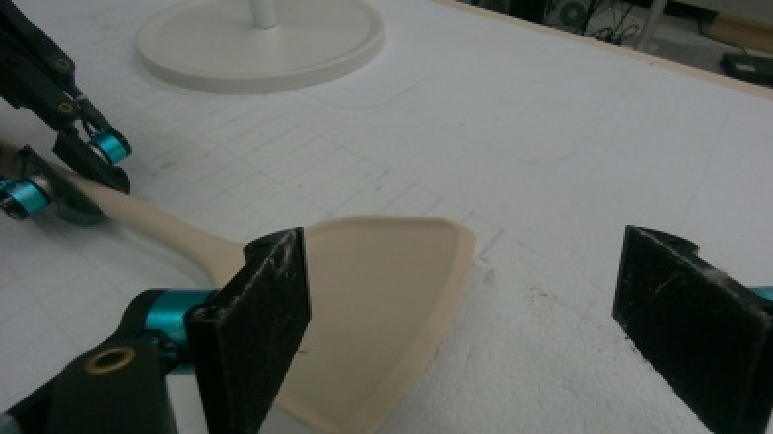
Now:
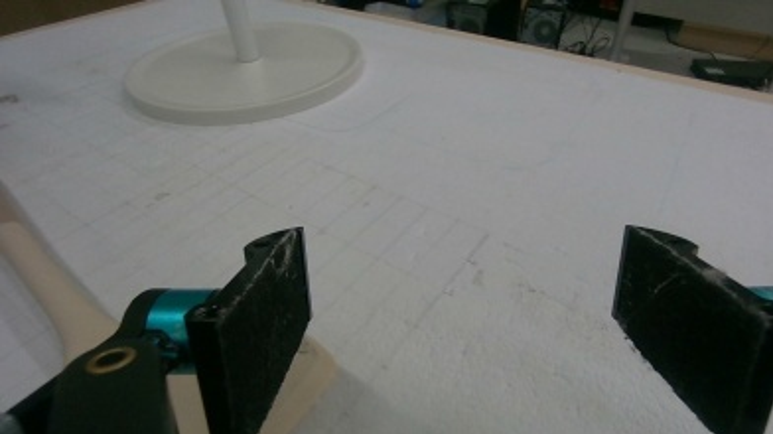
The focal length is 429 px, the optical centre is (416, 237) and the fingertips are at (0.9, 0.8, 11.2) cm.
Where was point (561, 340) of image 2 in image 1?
[571, 350]
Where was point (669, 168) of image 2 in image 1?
[698, 173]
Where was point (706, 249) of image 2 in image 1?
[732, 257]
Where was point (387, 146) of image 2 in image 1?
[403, 129]
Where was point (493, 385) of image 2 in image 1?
[498, 393]
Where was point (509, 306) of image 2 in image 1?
[519, 310]
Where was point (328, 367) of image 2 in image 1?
[330, 364]
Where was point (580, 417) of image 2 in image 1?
out of view
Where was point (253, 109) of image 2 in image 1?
[267, 79]
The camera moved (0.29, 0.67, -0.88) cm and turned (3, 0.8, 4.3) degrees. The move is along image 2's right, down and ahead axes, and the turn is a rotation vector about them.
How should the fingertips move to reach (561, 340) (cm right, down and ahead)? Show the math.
Match in image 1: (571, 350)
Lens distortion: small
Corrected for the turn = (571, 350) rotated by (-3, -0.8, -4.3) degrees = (575, 362)
Parallax in y = 362 - 340 = 22 px
Pixels from centre = 362 - 237 = 125 px
Depth = (focal length * move down - pixels from centre * move ahead) / parallax = (429 * 0.67 - 125 * (-0.88)) / 22 = (287.43 - (-110)) / 22 = 397.43 / 22 = 18.1 cm
Right of the camera = (x - centre x) * depth / focal length = (561 - 416) * 18.1 / 429 = 6.1 cm
Down from the camera = (y - centre y) * depth / focal length = (340 - 237) * 18.1 / 429 = 4.3 cm
From the fingertips = (right, down, depth) - fingertips = (6.1, 4.3, 18.1) - (0.9, 0.8, 11.2) = (5.2, 3.5, 6.9) cm
Between the fingers? no
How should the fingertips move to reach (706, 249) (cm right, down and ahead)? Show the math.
Match in image 1: (732, 257)
Lens distortion: small
Corrected for the turn = (732, 257) rotated by (-3, -0.8, -4.3) degrees = (725, 256)
Parallax in x = 725 - 706 = 19 px
Pixels from centre = 725 - 416 = 309 px
Depth = (focal length * move right - pixels from centre * move ahead) / parallax = (429 * 0.29 - 309 * (-0.88)) / 19 = (124.41 - (-271.92)) / 19 = 396.33 / 19 = 20.9 cm
Right of the camera = (x - centre x) * depth / focal length = (706 - 416) * 20.9 / 429 = 14.1 cm
Down from the camera = (y - centre y) * depth / focal length = (249 - 237) * 20.9 / 429 = 0.6 cm
From the fingertips = (right, down, depth) - fingertips = (14.1, 0.6, 20.9) - (0.9, 0.8, 11.2) = (13.2, -0.2, 9.7) cm
Between the fingers? no
